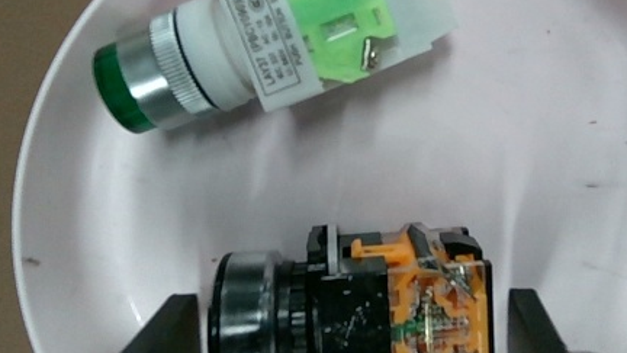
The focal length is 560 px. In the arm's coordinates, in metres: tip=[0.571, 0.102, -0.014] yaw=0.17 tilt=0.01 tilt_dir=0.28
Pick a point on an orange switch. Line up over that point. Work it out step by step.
Orange switch: at (359, 321)
Where the gripper would land: (356, 307)
Offset right in the picture ≈ 0.002 m
Offset up in the picture ≈ 0.013 m (as if seen from straight overhead; perspective puts the point's pixel below the landing spot)
Picture right, in the arm's axes = (cos(yaw), sin(yaw)) = (cos(0.17), sin(0.17)) = (0.986, 0.169)
Picture up, in the arm's axes = (-sin(yaw), cos(yaw)) = (-0.169, 0.986)
Move = offset right × picture right + offset up × picture up = 0.002 × (0.986, 0.169) + 0.013 × (-0.169, 0.986) = (0.000, 0.013) m
New position = tip + move = (0.571, 0.102) + (0.000, 0.013) = (0.571, 0.115) m
Length of the move = √(0.000² + 0.013²) = 0.013 m
Lined up before the move (within 0.02 m)? 0.013 < 0.02, so yes
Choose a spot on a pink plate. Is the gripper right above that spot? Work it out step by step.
Pink plate: at (576, 103)
Where the gripper would land: (356, 307)
Offset right in the picture ≈ 0.062 m
Offset up in the picture ≈ 0.059 m
Picture right, in the arm's axes = (cos(yaw), sin(yaw)) = (cos(0.17), sin(0.17)) = (0.986, 0.169)
Picture up, in the arm's axes = (-sin(yaw), cos(yaw)) = (-0.169, 0.986)
Move = offset right × picture right + offset up × picture up = 0.062 × (0.986, 0.169) + 0.059 × (-0.169, 0.986) = (0.051, 0.069) m
New position = tip + move = (0.571, 0.102) + (0.051, 0.069) = (0.622, 0.171) m
Length of the move = √(0.051² + 0.069²) = 0.086 m
Lined up (within 0.02 m)? 0.086 ≥ 0.02, so no
